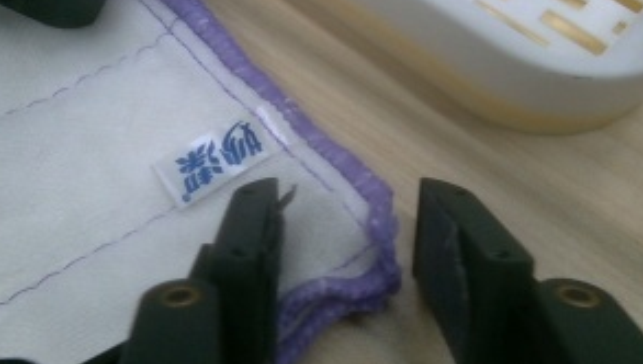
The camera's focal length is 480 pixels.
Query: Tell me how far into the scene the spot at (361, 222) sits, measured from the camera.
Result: 9.8 cm
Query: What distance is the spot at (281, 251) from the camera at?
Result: 9.2 cm
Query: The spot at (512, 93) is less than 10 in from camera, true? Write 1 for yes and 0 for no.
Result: 1
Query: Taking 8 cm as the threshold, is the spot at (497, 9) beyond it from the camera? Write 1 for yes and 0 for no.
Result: 1
